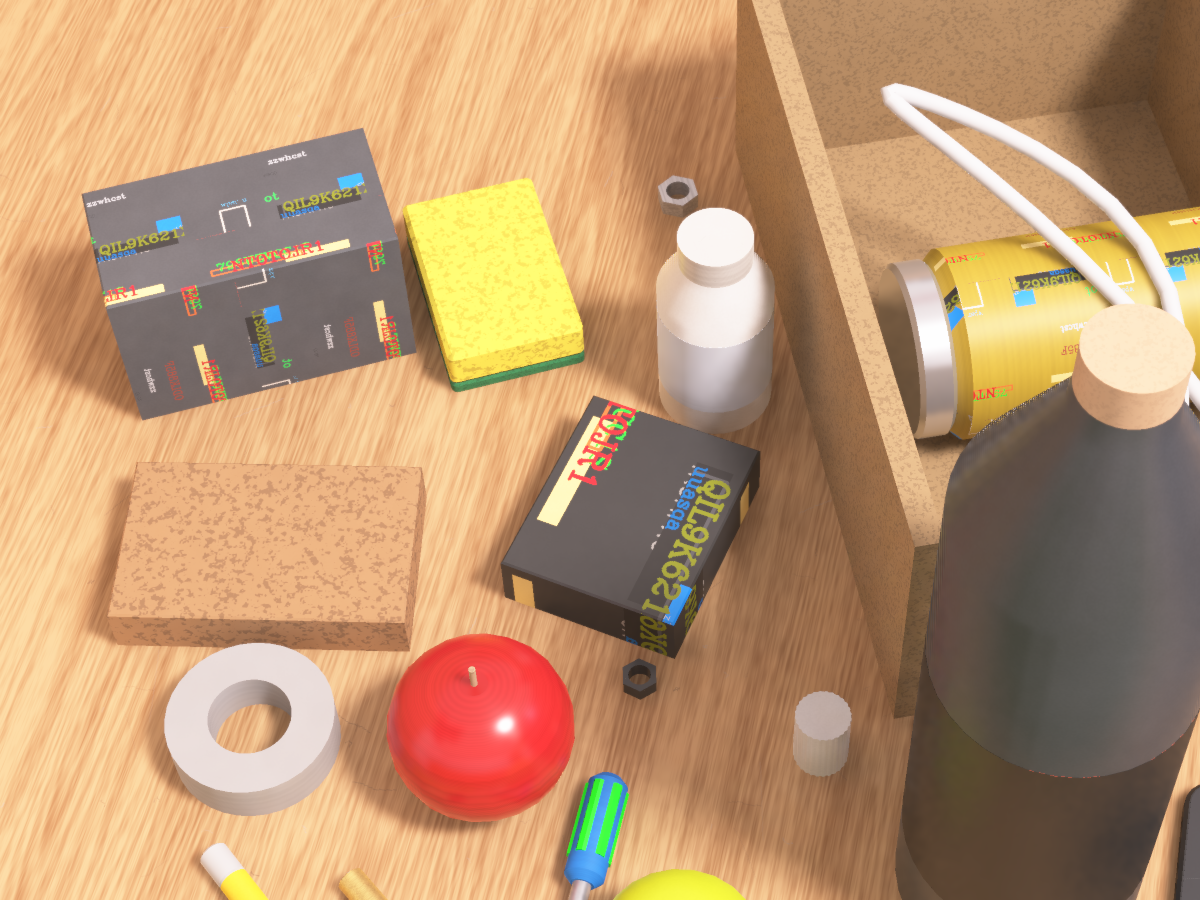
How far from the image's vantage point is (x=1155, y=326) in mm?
637

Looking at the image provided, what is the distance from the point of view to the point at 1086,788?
0.740 m

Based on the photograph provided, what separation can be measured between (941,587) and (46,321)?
1.610 ft

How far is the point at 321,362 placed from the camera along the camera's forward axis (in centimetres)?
102.2

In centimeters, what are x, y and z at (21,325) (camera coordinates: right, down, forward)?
(-25.2, -5.4, 105.3)

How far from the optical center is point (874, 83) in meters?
1.062

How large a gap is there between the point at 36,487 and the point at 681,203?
305 millimetres

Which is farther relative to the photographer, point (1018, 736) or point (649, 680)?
point (649, 680)

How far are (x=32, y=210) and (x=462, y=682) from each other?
1.185 feet

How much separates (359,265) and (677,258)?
13.2cm

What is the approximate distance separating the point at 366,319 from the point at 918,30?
0.268 meters

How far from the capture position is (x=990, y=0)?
1.033 metres

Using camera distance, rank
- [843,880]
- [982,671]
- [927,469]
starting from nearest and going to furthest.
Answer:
[982,671]
[843,880]
[927,469]

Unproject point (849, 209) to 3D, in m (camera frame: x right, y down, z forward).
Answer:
(0.111, -0.107, 1.070)

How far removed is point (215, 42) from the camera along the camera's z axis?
1150 millimetres

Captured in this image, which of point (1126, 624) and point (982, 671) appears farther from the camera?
point (982, 671)

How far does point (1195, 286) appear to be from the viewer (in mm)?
943

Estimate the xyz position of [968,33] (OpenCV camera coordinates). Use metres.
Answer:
(0.160, -0.181, 1.047)

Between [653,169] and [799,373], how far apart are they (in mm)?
135

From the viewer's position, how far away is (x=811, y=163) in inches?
36.62

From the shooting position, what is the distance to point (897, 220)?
3.495ft

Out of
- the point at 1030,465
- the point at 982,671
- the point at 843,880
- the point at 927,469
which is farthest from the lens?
the point at 927,469

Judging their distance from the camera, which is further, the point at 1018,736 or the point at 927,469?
the point at 927,469
